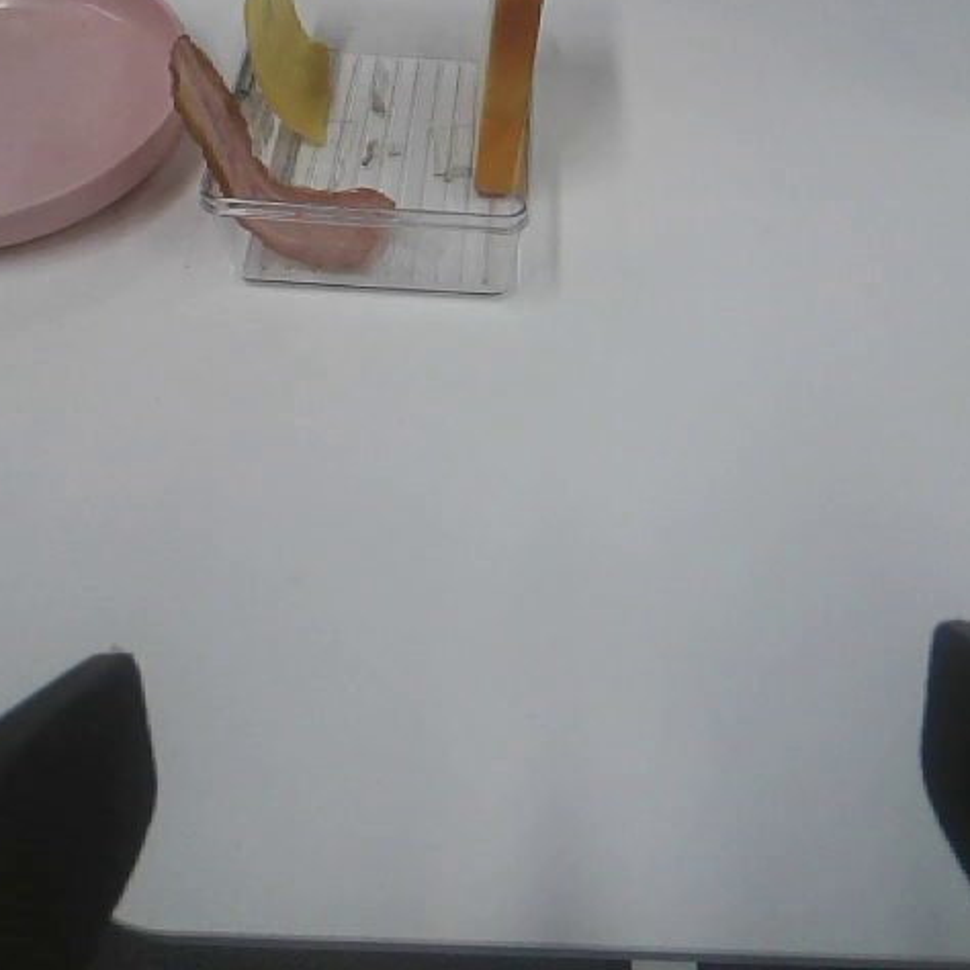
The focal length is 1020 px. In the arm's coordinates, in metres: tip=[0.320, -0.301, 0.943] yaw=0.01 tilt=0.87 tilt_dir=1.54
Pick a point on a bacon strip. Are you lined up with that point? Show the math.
Bacon strip: pixel (207, 109)
Spot straight below the gripper: (469, 892)
Error right in the image ≈ -0.110 m
Error up in the image ≈ 0.284 m
Image right, in the arm's axes = (cos(yaw), sin(yaw)) = (cos(0.01), sin(0.01)) = (1.000, 0.010)
Image up, in the arm's axes = (-sin(yaw), cos(yaw)) = (-0.010, 1.000)
Move = error right × image right + error up × image up = -0.110 × (1.000, 0.010) + 0.284 × (-0.010, 1.000) = (-0.113, 0.283) m
New position = tip + move = (0.320, -0.301) + (-0.113, 0.283) = (0.207, -0.018) m
Distance to move = √((-0.113)² + 0.283²) = 0.305 m
Lined up (within 0.02 m)? 0.305 ≥ 0.02, so no
